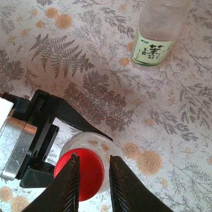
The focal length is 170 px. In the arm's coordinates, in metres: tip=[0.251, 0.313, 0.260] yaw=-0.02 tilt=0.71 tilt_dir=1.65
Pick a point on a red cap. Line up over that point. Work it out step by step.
Red cap: at (91, 173)
Where the gripper would land: (95, 164)
Gap right in the picture: about -0.003 m
Gap up in the picture: about -0.005 m
Picture right, in the arm's axes = (cos(yaw), sin(yaw)) = (cos(-0.02), sin(-0.02)) = (1.000, -0.020)
Picture up, in the arm's axes = (-sin(yaw), cos(yaw)) = (0.020, 1.000)
Move = gap right * picture right + gap up * picture up = -0.003 * (1.000, -0.020) + (-0.005) * (0.020, 1.000) = (-0.003, -0.005) m
Target = tip + move = (0.251, 0.313) + (-0.003, -0.005) = (0.248, 0.308) m
Distance to move = sqrt((-0.003)^2 + (-0.005)^2) = 0.006 m
Lined up before the move (within 0.02 m)? 0.006 < 0.02, so yes
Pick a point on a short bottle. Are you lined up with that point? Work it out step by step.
Short bottle: at (104, 143)
Where the gripper would land: (95, 164)
Gap right in the picture: about 0.004 m
Gap up in the picture: about 0.014 m
Picture right, in the arm's axes = (cos(yaw), sin(yaw)) = (cos(-0.02), sin(-0.02)) = (1.000, -0.020)
Picture up, in the arm's axes = (-sin(yaw), cos(yaw)) = (0.020, 1.000)
Move = gap right * picture right + gap up * picture up = 0.004 * (1.000, -0.020) + 0.014 * (0.020, 1.000) = (0.004, 0.014) m
Target = tip + move = (0.251, 0.313) + (0.004, 0.014) = (0.255, 0.327) m
Distance to move = sqrt(0.004^2 + 0.014^2) = 0.015 m
Lined up (within 0.02 m)? 0.015 < 0.02, so yes
